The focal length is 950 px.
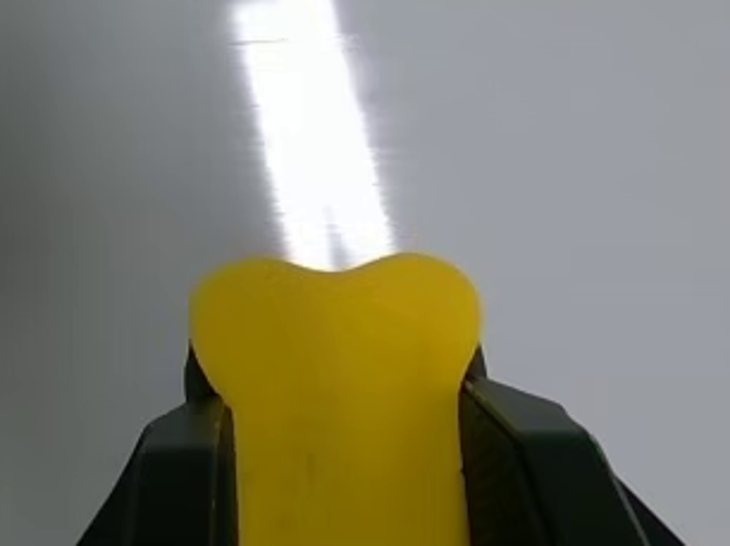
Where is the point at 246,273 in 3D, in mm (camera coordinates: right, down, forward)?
(-13, 0, 100)

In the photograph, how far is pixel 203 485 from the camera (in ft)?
0.240

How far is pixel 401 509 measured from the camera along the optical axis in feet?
0.288

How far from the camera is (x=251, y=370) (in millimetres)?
93

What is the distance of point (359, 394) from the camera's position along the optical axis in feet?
0.306

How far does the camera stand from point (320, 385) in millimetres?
93

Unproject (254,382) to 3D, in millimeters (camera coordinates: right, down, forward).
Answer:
(-11, 11, 93)

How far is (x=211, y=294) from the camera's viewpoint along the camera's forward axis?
0.321 feet

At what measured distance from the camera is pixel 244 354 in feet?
0.310

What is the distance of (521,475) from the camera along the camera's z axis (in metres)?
0.076

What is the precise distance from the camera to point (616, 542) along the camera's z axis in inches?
2.74

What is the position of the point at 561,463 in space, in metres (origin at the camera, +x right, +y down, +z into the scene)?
(0.016, 0.015, 0.077)
